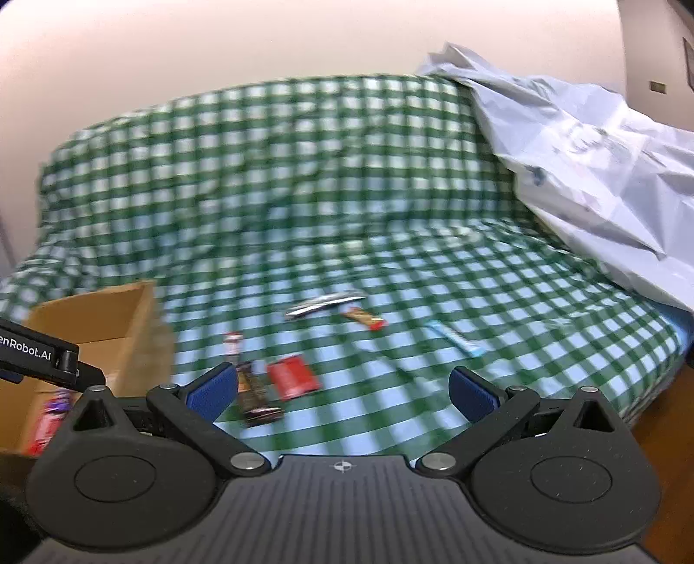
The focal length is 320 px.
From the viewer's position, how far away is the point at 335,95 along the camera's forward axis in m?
0.700

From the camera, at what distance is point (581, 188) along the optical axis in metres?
0.661

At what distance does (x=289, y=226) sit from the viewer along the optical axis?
0.750 m

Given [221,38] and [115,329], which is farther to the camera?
[221,38]

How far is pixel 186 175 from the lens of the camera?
66.8 cm

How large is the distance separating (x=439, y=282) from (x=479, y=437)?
60.3cm

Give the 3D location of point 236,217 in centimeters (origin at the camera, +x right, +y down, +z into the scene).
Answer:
(-25.0, -17.1, 70.9)

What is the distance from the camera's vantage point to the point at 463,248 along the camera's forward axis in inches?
29.60

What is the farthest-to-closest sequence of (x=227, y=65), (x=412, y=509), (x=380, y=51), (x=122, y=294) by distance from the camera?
1. (x=380, y=51)
2. (x=227, y=65)
3. (x=122, y=294)
4. (x=412, y=509)

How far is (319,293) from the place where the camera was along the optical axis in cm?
63.5

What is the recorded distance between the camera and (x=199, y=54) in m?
0.653

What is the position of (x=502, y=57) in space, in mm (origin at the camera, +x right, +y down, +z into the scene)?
(568, -841, 834)

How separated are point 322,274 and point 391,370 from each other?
0.310 m

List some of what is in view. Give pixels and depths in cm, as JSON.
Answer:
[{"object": "crumpled white plastic sheet", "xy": [586, 161], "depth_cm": 68.7}, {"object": "brown bar", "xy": [256, 395], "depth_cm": 41.0}, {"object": "red pack", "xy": [293, 375], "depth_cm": 45.3}]

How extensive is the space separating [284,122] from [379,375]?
605 millimetres

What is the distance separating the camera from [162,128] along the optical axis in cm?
62.3

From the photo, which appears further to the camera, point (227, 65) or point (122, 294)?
point (227, 65)

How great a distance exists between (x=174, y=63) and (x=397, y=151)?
0.682 m
